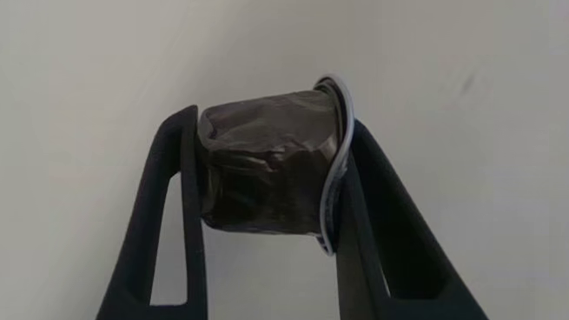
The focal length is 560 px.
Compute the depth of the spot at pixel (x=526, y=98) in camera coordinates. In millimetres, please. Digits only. 211
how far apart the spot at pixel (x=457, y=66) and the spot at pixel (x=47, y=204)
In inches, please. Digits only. 6.1
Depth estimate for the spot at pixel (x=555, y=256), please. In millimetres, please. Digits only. 223
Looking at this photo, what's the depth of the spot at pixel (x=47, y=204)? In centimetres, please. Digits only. 19.2
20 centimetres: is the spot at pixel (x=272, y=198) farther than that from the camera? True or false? False
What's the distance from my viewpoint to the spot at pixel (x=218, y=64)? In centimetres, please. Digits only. 19.4
